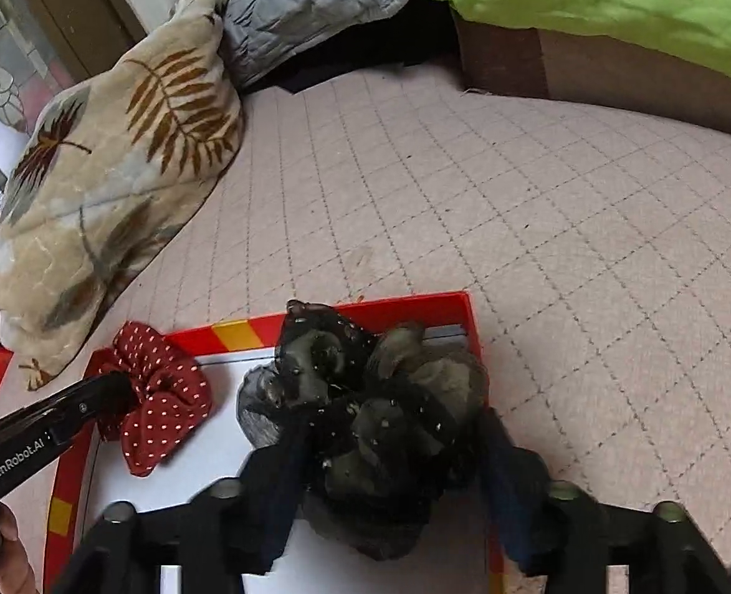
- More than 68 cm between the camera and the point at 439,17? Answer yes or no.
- No
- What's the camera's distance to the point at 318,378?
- The point at 318,378 appears at a camera distance of 12.3 cm.
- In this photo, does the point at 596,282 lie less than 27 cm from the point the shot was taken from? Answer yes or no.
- Yes
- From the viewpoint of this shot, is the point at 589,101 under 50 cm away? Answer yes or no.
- Yes
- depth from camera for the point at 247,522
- The point at 247,522 has a depth from the camera of 7.0 cm.
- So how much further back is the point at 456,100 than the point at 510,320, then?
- From the camera, the point at 456,100 is more distant than the point at 510,320 by 16.0 cm.
